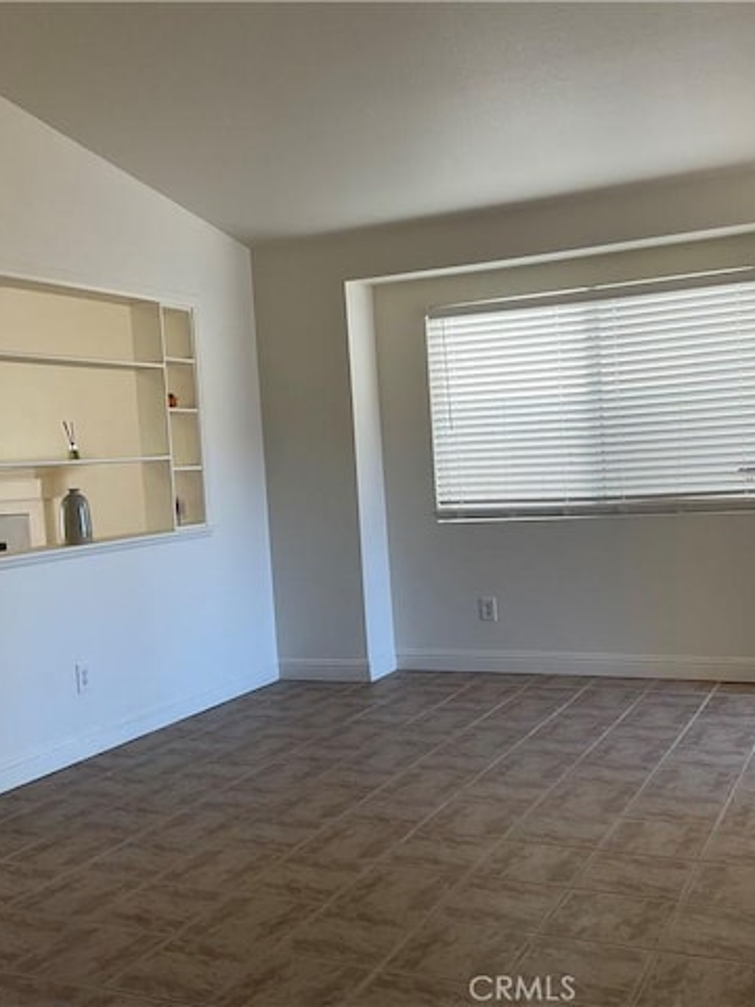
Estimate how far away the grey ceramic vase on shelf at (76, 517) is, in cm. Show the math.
Edge pixels: (74, 487), (78, 545)
Physical span ≈ 25.0 cm
Span in pixels = √((78 - 74)² + (545 - 487)²) = 58 px
Focal length ≈ 1080 px
Depth = focal length · physical span / span in pixels = 1080 · 25.0 / 58 = 465.5 cm
